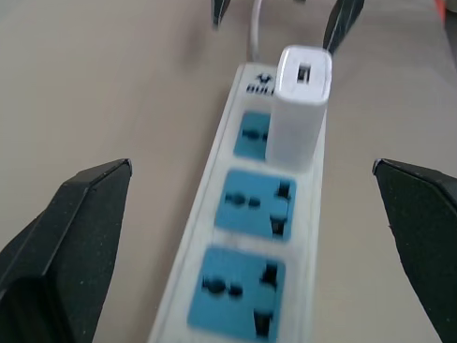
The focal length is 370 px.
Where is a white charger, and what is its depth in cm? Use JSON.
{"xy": [302, 86], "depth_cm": 15.9}
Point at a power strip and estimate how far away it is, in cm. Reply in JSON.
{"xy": [175, 342], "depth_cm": 13.6}
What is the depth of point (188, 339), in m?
0.14
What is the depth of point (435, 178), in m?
0.08
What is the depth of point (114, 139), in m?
0.24
